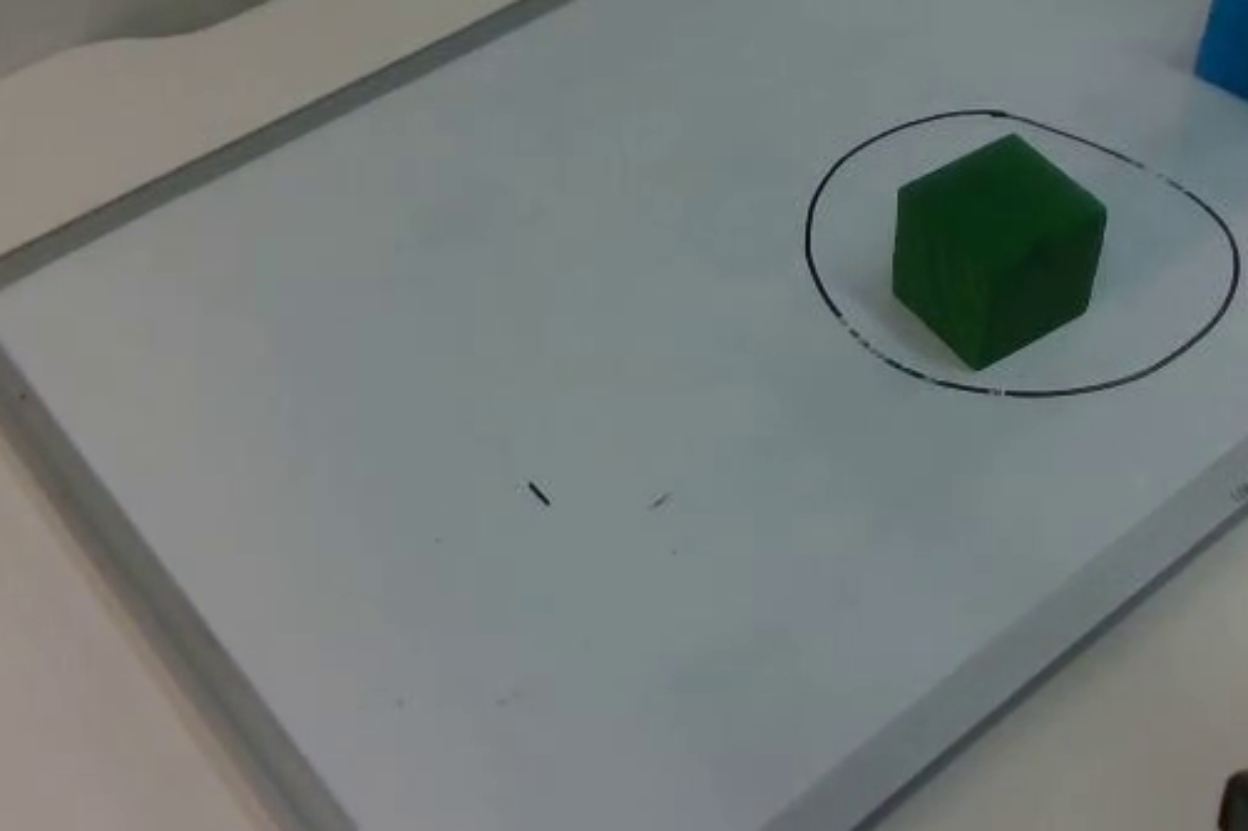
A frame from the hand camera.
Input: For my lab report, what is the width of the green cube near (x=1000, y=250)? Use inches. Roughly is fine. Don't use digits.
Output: three inches
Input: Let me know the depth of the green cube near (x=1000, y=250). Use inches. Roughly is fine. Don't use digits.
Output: nineteen inches
